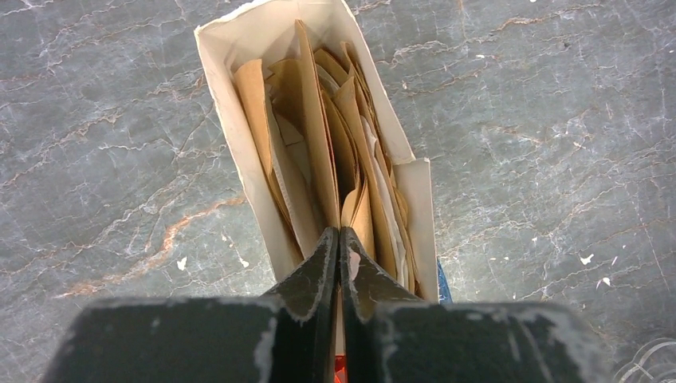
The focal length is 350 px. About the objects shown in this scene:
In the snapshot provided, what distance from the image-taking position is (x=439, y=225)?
26.4 cm

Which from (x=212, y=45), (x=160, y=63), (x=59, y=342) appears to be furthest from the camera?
(x=59, y=342)

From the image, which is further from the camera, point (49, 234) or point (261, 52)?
point (49, 234)

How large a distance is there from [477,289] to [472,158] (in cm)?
10.3

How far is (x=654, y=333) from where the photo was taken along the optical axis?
27.8 cm

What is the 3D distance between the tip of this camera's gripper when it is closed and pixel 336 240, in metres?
0.020

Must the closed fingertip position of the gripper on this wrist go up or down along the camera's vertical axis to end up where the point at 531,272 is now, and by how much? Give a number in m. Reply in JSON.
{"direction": "down", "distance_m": 0.044}

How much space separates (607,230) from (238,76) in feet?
0.956

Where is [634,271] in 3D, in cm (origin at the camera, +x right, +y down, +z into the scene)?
(23.2, 6.3, 27.2)

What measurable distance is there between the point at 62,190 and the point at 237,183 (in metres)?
0.130

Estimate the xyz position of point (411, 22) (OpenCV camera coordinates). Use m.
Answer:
(0.049, -0.122, 0.246)

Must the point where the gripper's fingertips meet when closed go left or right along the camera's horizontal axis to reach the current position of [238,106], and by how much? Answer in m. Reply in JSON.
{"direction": "left", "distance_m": 0.040}

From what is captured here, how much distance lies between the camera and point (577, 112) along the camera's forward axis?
0.842 feet

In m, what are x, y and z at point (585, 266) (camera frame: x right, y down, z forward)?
(0.192, 0.059, 0.270)

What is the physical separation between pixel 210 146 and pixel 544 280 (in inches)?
10.91

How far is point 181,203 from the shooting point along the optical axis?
25.6cm

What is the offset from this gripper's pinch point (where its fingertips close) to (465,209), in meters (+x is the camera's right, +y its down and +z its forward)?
(0.095, -0.006, 0.113)

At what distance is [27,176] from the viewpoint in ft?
0.824

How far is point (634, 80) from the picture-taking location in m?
0.255

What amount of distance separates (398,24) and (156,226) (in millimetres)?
232

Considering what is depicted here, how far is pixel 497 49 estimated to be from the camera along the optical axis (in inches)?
9.84

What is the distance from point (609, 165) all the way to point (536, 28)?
11.8 cm

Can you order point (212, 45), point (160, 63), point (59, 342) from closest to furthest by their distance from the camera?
point (212, 45) < point (160, 63) < point (59, 342)

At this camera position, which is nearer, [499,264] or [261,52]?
[261,52]

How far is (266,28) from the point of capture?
134 millimetres

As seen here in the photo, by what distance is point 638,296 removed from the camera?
0.900 ft

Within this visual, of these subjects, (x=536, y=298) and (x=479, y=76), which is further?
(x=536, y=298)
